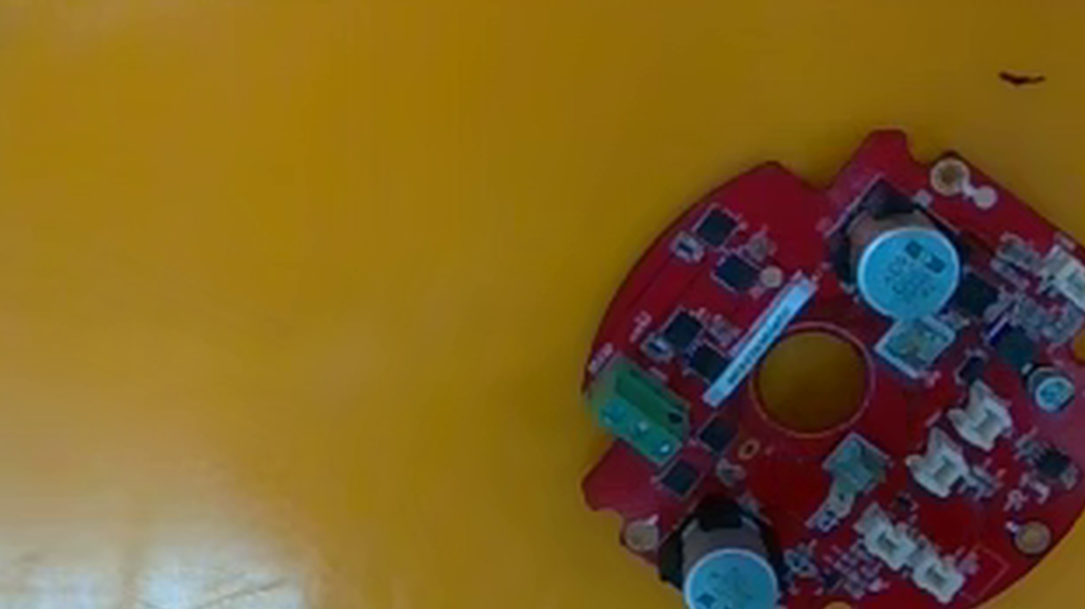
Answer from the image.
Considering only width, is the circuit board at pixel (x=974, y=428) too wide to pass between fingers opened to 20 centimetres?
=> No
Camera stays still; the circuit board at pixel (x=974, y=428) moves. Right or left to be horizontally centred?
=> left
